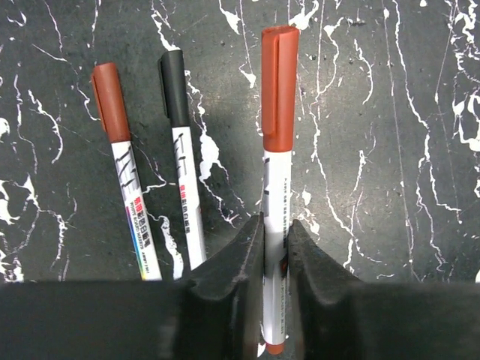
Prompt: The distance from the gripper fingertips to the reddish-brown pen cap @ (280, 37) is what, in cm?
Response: 8.1

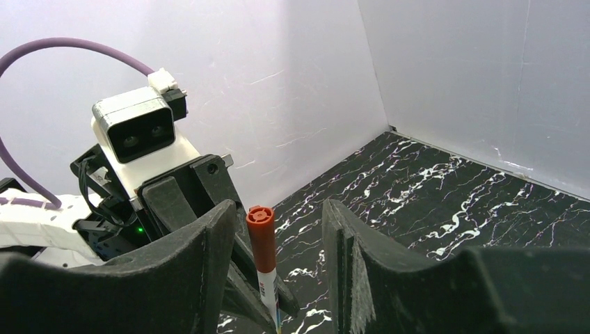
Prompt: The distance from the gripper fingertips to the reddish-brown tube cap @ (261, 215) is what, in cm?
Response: 1.9

